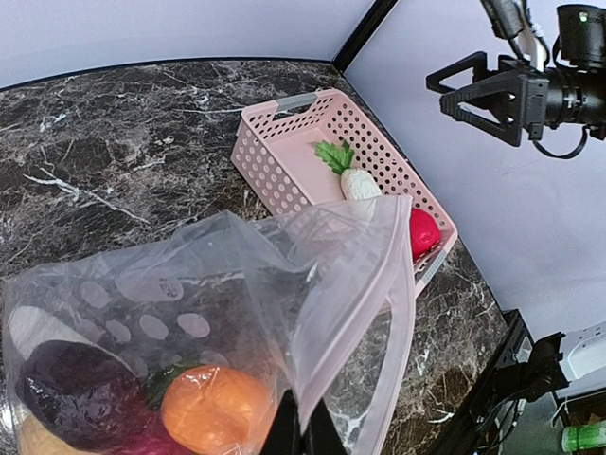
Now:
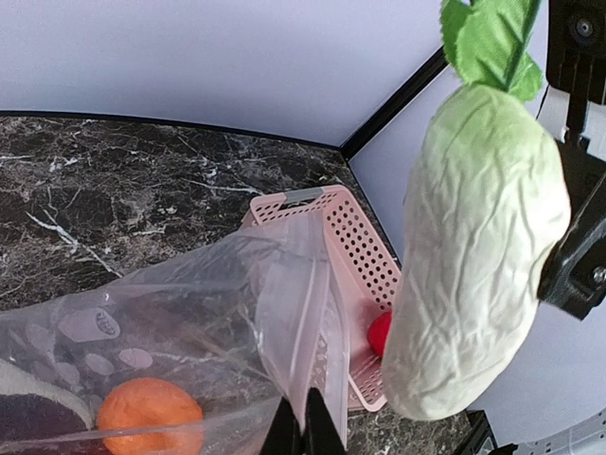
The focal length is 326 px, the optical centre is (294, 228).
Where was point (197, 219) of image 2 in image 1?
[196, 144]
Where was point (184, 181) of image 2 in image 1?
[177, 111]
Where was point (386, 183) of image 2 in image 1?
[385, 88]
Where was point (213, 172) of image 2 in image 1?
[205, 98]
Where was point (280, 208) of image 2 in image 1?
[275, 117]
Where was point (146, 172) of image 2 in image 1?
[137, 111]
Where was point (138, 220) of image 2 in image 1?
[136, 155]
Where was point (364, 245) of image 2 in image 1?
[369, 147]
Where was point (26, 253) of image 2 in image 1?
[30, 212]
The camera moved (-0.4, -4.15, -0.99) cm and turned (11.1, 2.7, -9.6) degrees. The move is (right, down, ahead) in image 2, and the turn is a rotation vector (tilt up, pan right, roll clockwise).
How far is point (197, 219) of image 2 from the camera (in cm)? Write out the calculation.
In image 1: (196, 144)
Lens distortion: too large to triangulate
Estimated depth ≈ 43.3 cm
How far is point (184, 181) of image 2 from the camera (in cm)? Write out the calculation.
In image 1: (177, 111)
Lens distortion: too large to triangulate
Estimated depth ≈ 45.4 cm
